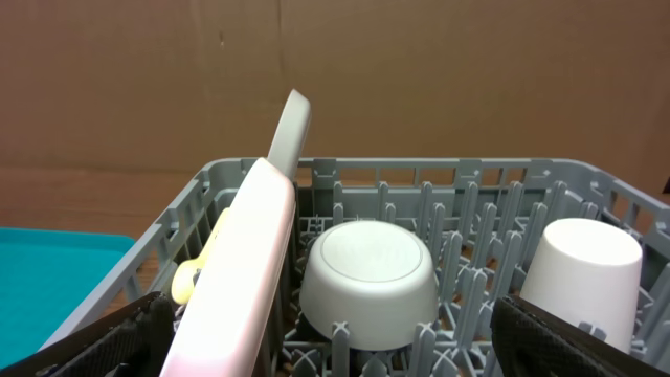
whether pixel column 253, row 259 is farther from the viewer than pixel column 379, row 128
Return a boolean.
false

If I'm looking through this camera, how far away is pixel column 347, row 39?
545 mm

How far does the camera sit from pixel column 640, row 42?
507 mm

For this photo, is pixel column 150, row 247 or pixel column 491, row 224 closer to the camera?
pixel column 150, row 247

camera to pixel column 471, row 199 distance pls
398 mm

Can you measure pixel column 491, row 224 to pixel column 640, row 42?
420 mm

